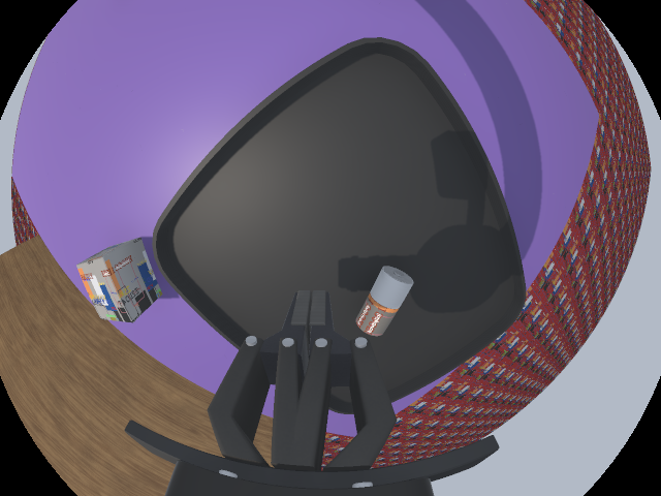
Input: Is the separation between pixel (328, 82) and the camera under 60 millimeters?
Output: no
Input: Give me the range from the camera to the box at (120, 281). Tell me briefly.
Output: 124 millimeters or so.
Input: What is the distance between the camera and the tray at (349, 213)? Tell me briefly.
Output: Close to 152 millimeters.
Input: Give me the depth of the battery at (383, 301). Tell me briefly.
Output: About 150 millimeters from the camera.
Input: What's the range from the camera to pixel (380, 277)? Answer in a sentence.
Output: It's roughly 154 millimeters from the lens.
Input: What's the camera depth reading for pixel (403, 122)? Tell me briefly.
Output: Depth: 130 millimeters.
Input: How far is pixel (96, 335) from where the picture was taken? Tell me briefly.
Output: About 290 millimeters from the camera.
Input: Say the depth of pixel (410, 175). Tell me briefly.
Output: 143 millimeters.
